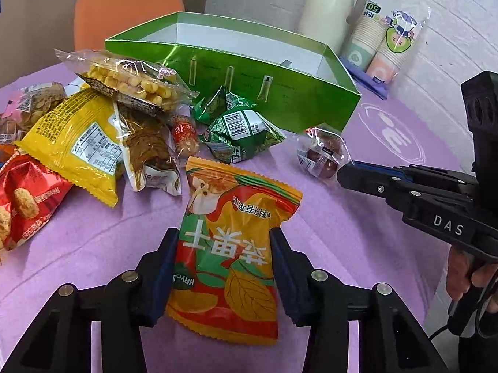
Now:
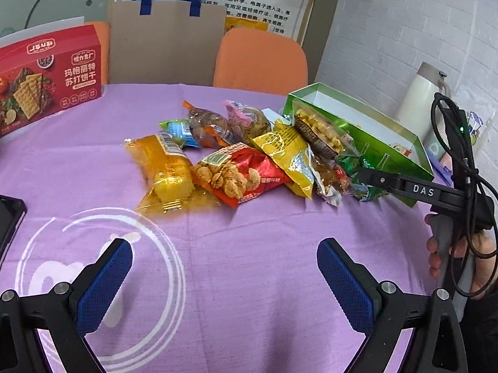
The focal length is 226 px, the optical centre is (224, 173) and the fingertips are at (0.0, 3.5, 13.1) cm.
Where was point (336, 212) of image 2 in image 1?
[179, 203]
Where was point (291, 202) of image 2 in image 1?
[99, 210]
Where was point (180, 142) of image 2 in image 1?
out of view
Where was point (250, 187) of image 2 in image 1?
[30, 214]
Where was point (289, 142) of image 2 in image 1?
[67, 121]
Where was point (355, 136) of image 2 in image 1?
[210, 64]
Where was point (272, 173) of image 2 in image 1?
[47, 183]
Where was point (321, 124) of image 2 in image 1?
[115, 70]
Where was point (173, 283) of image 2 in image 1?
out of view
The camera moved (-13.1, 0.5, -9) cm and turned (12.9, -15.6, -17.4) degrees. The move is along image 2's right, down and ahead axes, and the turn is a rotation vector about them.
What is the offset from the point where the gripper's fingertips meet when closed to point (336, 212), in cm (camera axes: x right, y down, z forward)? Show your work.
Match in image 1: (179, 203)
Lens distortion: too large to triangulate
Depth by eye: about 24.0 cm
Right of the camera: about 13.1 cm
Down from the camera: about 4.6 cm
From the fingertips = (right, down, depth) - fingertips = (13.1, 4.6, 24.0) - (0.0, 3.5, 13.1) = (13.1, 1.1, 10.9) cm
Is that point where the fingertips would close? no
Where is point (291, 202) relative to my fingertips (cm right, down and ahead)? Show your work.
Match in image 1: (99, 210)
Lens distortion: too large to triangulate
Depth by eye: about 24.2 cm
Right of the camera: about 7.4 cm
Down from the camera: about 3.2 cm
From the fingertips = (right, down, depth) - fingertips = (7.4, 3.2, 24.2) - (0.0, 3.5, 13.1) = (7.4, -0.3, 11.1) cm
Is that point where the fingertips would close? no
